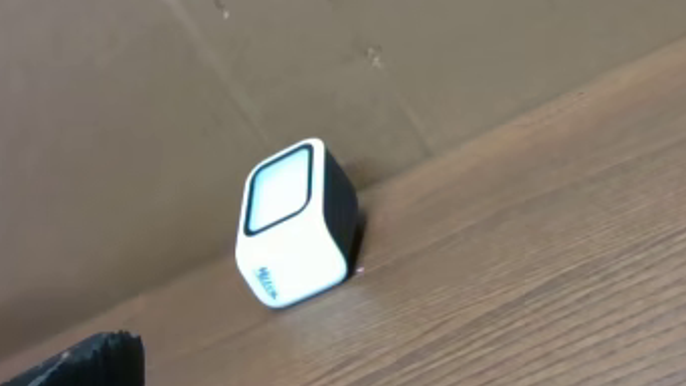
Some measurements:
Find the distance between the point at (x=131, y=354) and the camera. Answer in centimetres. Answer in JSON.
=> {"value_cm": 10.4}
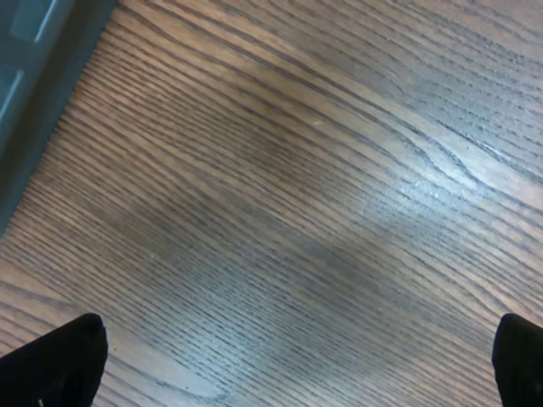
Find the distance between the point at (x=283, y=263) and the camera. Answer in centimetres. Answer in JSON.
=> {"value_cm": 17.4}
